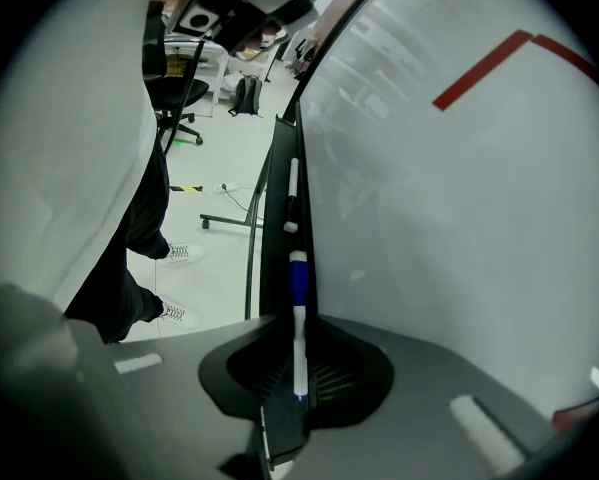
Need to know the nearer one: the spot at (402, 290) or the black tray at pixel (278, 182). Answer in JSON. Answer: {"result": "spot at (402, 290)"}
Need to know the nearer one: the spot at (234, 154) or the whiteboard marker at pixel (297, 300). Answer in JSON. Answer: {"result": "whiteboard marker at pixel (297, 300)"}
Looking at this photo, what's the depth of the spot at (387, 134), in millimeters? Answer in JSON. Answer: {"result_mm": 76}
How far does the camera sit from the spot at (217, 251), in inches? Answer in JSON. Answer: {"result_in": 36.4}
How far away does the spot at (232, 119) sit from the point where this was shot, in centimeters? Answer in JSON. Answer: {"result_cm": 134.4}
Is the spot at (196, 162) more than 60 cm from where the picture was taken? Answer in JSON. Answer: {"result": true}
